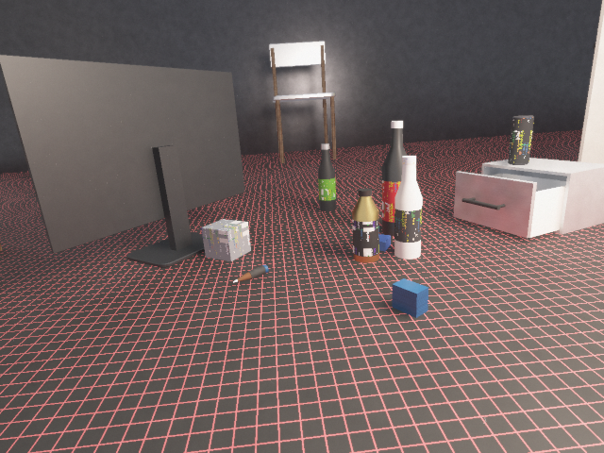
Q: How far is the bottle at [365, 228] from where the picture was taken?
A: 82.4 cm
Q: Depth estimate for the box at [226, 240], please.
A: 89.3 cm
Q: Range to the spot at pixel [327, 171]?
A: 126.0 cm
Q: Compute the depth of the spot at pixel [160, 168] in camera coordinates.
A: 92.0 cm
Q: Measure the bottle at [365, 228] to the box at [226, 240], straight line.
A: 33.2 cm
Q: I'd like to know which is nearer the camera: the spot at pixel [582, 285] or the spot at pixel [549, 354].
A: the spot at pixel [549, 354]
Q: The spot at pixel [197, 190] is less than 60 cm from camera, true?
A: no
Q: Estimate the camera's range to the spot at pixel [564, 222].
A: 93.1 cm
